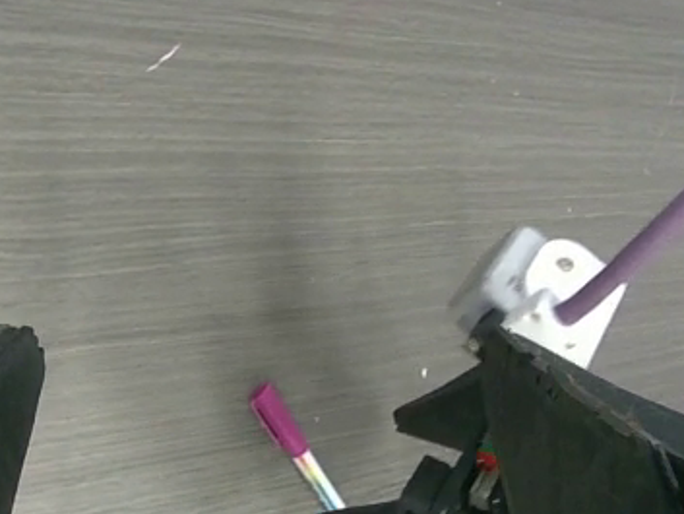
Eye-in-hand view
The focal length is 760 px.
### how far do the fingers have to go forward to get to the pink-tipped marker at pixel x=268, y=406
around 11.3 cm

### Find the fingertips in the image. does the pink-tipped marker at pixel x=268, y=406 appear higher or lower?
lower

